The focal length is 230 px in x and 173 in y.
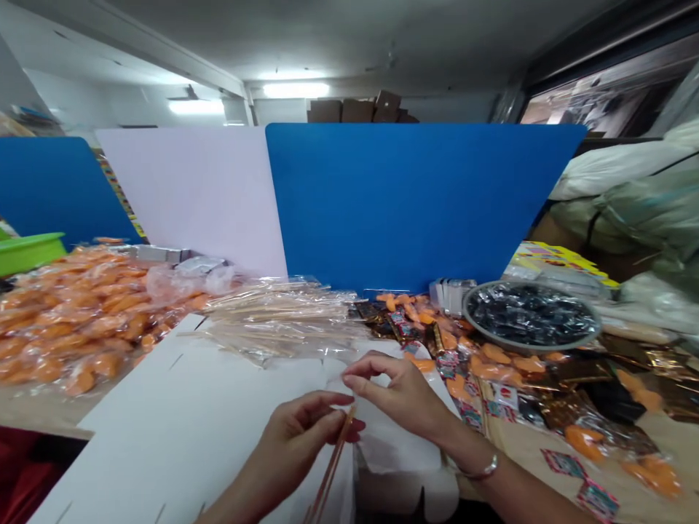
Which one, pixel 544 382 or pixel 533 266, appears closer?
pixel 544 382

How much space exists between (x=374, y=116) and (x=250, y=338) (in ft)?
13.549

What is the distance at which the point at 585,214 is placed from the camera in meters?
1.145

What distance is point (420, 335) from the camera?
568 mm

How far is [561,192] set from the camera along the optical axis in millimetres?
1215

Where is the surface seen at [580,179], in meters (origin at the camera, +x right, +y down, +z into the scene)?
(1.072, -0.509, 1.095)

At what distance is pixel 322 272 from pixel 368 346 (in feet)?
0.942

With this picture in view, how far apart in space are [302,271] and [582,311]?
0.661 metres

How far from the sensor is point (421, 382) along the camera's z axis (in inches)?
9.61

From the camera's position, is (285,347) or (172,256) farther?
(172,256)

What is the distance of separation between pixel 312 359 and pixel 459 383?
31.1cm

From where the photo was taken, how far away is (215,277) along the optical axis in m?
0.606

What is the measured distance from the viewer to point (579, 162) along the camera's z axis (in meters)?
1.139

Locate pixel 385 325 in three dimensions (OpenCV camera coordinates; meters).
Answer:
(0.092, 0.221, 0.604)

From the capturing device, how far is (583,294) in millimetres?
750

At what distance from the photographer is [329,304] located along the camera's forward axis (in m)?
0.603

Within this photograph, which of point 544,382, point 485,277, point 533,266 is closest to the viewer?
point 544,382

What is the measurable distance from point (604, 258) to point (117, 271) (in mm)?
2126

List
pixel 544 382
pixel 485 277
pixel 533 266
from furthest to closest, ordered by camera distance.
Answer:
pixel 533 266 > pixel 485 277 > pixel 544 382

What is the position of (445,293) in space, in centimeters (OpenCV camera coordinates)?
(24.3, 10.8, 59.1)

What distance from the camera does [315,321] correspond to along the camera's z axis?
1.821ft

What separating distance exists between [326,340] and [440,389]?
252mm
